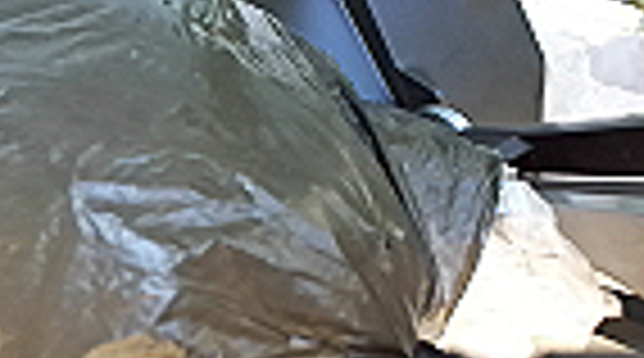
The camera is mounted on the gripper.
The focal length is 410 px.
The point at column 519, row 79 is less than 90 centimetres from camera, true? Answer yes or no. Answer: yes
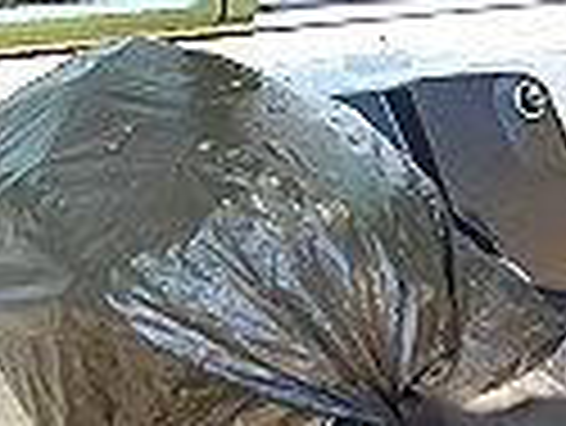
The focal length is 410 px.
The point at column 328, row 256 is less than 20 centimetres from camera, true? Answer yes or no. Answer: yes
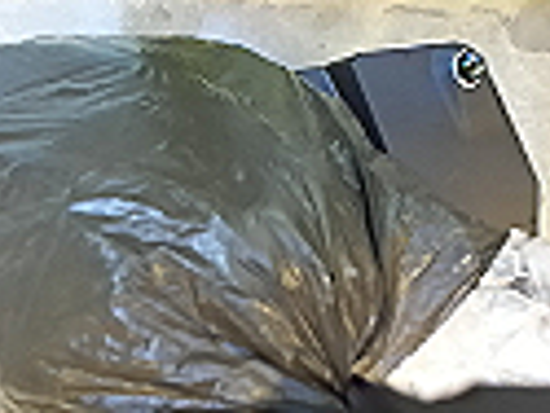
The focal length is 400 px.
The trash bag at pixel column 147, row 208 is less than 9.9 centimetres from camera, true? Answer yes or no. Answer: no
